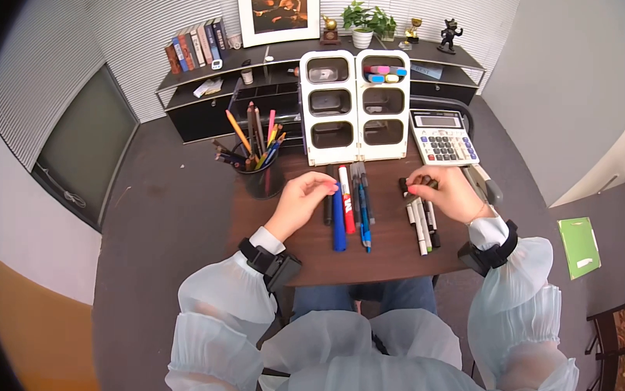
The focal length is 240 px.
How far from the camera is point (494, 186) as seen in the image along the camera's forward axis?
1.279 feet

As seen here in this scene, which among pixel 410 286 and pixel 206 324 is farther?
pixel 410 286

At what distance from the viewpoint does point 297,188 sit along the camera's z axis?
36.3cm

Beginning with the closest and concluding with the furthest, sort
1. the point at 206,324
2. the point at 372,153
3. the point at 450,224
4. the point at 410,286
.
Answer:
the point at 206,324
the point at 450,224
the point at 372,153
the point at 410,286

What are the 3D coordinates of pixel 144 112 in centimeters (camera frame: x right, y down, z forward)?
(-153.7, -73.4, 165.9)

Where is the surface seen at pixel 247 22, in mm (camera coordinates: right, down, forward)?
(-429, -1053, 1142)

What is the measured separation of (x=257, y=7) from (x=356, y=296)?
5.279ft

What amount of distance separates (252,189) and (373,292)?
0.529 m

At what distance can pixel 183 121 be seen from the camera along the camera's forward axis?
1439mm

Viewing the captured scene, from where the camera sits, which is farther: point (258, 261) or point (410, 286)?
point (410, 286)

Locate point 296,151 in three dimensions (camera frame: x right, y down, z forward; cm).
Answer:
(-3.5, -9.4, 50.7)

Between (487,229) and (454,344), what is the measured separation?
38.4 centimetres

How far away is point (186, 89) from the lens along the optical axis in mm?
1293

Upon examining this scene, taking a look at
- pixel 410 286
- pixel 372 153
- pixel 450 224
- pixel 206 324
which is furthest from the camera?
pixel 410 286

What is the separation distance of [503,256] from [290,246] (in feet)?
1.165

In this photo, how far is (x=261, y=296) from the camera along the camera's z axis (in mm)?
330

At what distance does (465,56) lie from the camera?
1134 millimetres

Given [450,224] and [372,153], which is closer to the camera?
[450,224]

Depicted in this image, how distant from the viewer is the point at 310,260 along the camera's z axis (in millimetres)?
403

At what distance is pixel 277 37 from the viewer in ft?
4.043

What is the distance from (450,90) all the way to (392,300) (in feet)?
4.478

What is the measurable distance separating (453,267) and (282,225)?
0.316m

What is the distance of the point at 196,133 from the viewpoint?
147.8 centimetres
